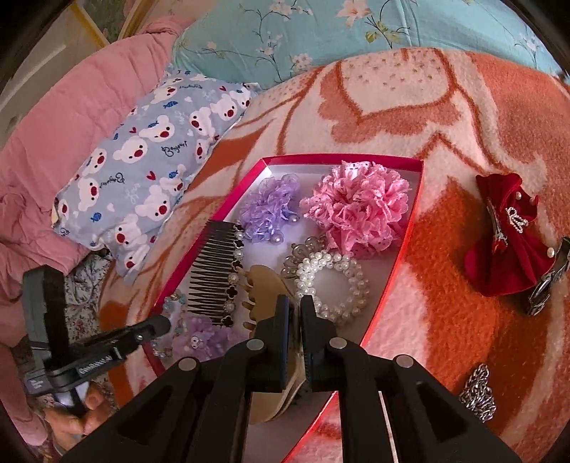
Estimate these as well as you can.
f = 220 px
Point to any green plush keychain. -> No green plush keychain visible
Which of these is closer to the viewer: pixel (293, 77) or the soft purple gauze flower at (267, 206)? -> The soft purple gauze flower at (267, 206)
Need the closer of pixel (438, 138) and the small purple flower clip at (203, 338) to the camera. -> The small purple flower clip at (203, 338)
